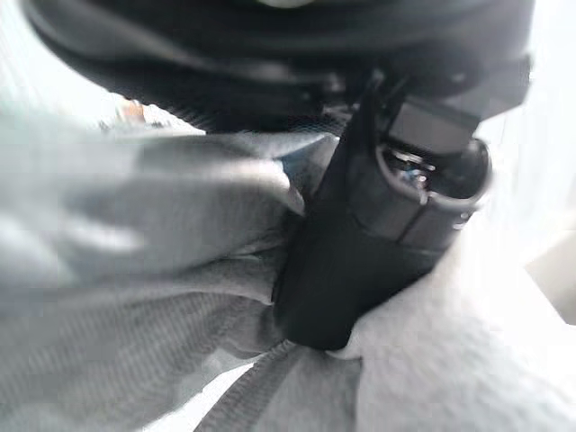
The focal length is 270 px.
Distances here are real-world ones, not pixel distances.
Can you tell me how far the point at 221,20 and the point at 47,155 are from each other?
42mm

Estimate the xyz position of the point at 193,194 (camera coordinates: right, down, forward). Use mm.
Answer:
(-24, -7, 62)

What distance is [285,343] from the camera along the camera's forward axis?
0.240 ft

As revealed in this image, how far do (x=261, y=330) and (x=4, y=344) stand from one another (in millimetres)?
53

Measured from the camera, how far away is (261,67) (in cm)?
5.1

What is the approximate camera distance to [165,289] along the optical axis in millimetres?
63

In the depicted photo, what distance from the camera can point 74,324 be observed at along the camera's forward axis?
0.186ft

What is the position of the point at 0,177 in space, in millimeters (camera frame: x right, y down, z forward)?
(-55, -9, 49)

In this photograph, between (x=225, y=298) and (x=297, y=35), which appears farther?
(x=225, y=298)

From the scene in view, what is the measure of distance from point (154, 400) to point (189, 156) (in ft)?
0.195

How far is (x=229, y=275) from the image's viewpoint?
68mm

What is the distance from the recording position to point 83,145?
55mm

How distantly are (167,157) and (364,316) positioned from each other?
0.056 m

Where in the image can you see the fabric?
(136, 234)

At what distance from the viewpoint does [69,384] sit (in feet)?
0.190

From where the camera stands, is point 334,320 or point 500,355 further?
point 334,320

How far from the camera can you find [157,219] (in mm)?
61
